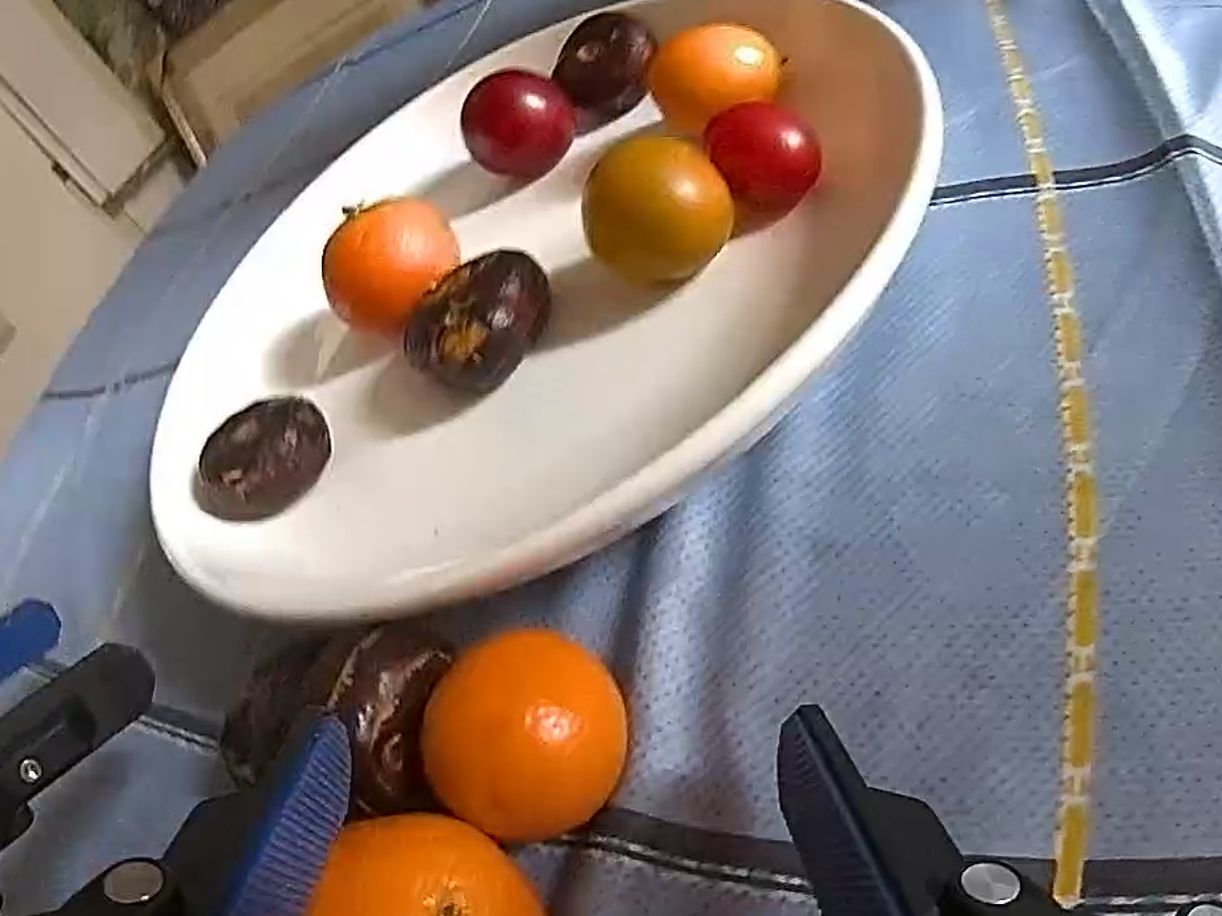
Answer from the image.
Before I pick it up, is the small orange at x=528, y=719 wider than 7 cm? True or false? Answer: False
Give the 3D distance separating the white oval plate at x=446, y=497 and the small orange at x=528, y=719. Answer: Approx. 9 cm
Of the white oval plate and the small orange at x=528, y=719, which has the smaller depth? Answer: The small orange
